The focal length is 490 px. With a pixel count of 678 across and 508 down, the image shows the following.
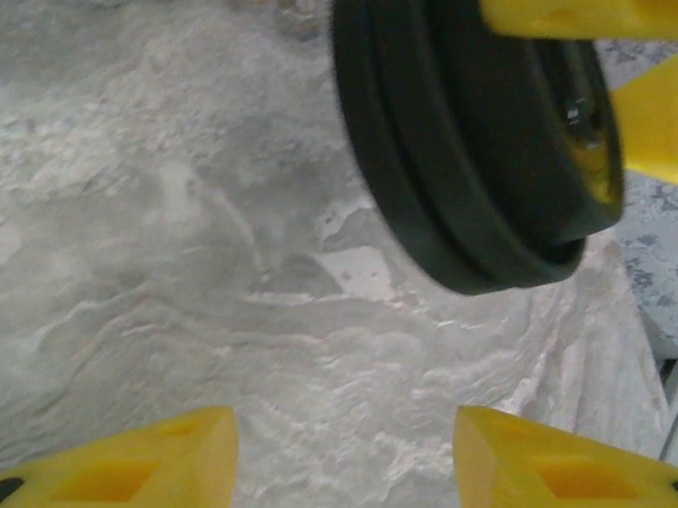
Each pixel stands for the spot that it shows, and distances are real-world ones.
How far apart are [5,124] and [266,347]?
3.42 inches

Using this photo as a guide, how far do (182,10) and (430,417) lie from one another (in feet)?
0.534

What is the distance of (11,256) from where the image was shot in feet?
0.353

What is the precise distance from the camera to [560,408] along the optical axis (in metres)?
0.249

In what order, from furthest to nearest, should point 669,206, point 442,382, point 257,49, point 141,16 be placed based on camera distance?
1. point 669,206
2. point 442,382
3. point 257,49
4. point 141,16

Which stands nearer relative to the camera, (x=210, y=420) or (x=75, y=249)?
(x=210, y=420)

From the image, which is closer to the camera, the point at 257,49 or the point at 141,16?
the point at 141,16

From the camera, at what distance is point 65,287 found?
0.114 m

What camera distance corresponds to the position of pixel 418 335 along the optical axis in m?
0.189

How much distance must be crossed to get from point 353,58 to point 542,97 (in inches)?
1.34

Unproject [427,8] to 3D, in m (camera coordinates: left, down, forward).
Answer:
(-0.016, -0.043, 0.085)

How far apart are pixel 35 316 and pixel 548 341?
22.8 cm

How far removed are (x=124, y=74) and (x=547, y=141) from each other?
10.8 cm

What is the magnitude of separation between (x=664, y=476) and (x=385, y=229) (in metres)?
0.130

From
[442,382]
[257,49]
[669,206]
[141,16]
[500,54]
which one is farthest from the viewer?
[669,206]

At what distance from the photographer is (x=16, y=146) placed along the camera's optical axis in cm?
11.1

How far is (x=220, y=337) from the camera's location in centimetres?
13.7

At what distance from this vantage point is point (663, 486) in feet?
0.202

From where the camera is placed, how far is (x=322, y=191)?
16.8 cm

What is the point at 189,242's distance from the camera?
13.5 centimetres

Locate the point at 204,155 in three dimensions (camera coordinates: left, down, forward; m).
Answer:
(0.039, -0.029, 0.142)

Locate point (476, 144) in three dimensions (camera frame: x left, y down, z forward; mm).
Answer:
(-25, -20, 88)

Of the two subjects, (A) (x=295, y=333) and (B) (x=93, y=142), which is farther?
(A) (x=295, y=333)
